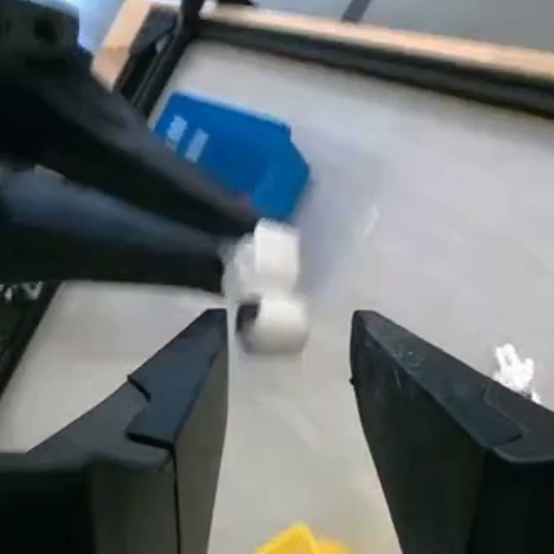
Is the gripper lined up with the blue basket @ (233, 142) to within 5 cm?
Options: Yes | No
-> Yes
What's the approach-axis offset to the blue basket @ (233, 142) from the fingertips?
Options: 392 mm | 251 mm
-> 392 mm
